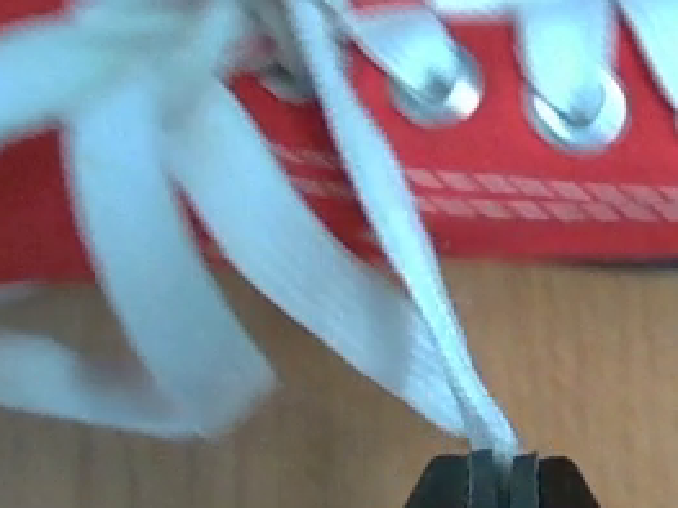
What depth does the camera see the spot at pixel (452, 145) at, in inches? 4.1 inches
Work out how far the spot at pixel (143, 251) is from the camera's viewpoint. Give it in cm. 9.7 centimeters
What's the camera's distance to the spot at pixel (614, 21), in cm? 10.0 centimeters
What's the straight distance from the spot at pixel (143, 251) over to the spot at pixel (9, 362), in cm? 4.5 centimeters
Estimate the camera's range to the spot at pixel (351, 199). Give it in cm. 10.8 centimeters
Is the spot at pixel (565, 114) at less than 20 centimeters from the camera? yes
